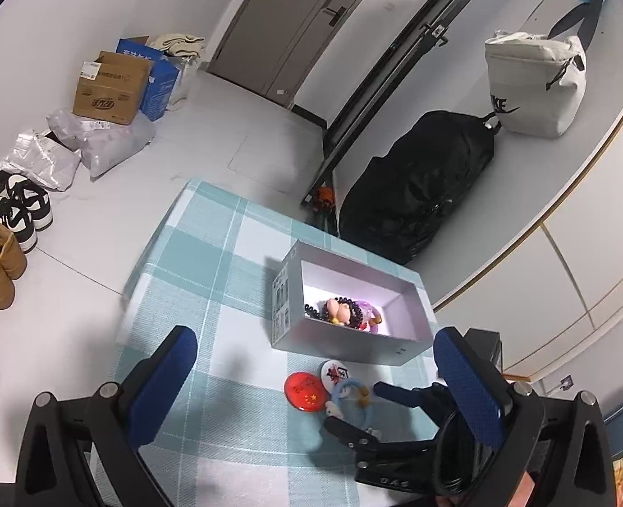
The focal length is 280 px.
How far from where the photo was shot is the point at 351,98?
196.4cm

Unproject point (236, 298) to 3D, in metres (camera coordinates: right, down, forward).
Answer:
(-0.076, 0.045, 0.273)

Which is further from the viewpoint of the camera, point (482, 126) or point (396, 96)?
point (396, 96)

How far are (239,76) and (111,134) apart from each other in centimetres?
177.6

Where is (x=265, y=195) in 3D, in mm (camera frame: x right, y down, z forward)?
(-204, -254, 1194)

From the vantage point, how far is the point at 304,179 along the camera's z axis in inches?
59.16

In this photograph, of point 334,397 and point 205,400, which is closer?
point 205,400

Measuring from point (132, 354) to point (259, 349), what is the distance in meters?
0.12

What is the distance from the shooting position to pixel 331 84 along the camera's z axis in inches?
83.27

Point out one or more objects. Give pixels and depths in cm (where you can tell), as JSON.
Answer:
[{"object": "black bag", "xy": [414, 197], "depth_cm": 55.9}, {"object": "bracelet", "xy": [353, 398]}, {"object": "box", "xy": [341, 342], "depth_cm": 25.7}]

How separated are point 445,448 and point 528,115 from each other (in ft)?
1.91

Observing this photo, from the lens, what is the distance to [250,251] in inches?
12.90

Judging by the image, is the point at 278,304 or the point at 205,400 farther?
the point at 278,304

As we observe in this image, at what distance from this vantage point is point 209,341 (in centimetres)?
22.4

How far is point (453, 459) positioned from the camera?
130 mm

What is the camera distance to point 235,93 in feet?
6.26

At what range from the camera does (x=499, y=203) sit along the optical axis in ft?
1.59

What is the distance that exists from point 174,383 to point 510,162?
2.225ft
